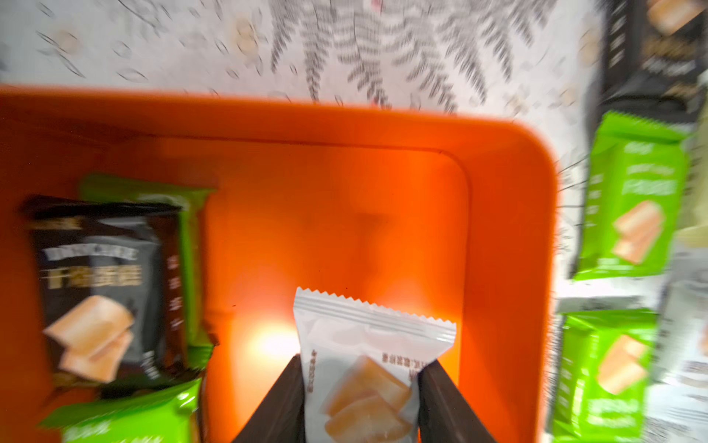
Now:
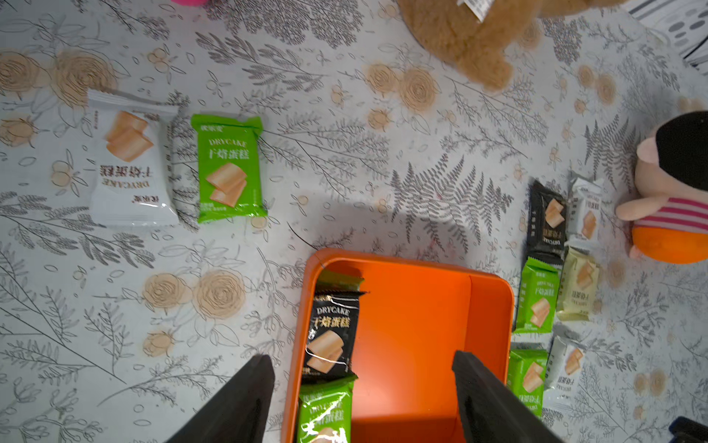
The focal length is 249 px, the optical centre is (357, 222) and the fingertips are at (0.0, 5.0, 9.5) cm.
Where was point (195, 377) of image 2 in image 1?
out of view
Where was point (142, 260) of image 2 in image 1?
out of view
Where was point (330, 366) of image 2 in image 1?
[112, 367]
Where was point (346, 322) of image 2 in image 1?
[131, 274]
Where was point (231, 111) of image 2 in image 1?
out of view
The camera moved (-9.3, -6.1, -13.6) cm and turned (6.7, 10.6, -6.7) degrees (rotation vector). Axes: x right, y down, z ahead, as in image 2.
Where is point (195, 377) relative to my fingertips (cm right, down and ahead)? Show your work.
In image 1: out of view, so can't triangulate
Estimated depth ≈ 20.9 cm
Right of the camera ≈ -13.7 cm
Down from the camera ≈ 12.2 cm
From the fingertips = (right, down, depth) − fingertips = (-13.7, 12.2, 20.9) − (0.0, 5.0, 9.5) = (-13.7, 7.2, 11.4) cm
If I closed now, would that point be between the fingertips? no
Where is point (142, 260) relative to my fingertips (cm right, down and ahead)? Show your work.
In image 1: out of view, so can't triangulate
Estimated depth ≈ 19.9 cm
Right of the camera ≈ -17.3 cm
Down from the camera ≈ 2.8 cm
From the fingertips = (right, down, depth) − fingertips = (-17.3, 2.8, 19.9) − (0.0, 5.0, 9.5) = (-17.3, -2.2, 10.4) cm
If I closed now, would that point be between the fingertips? no
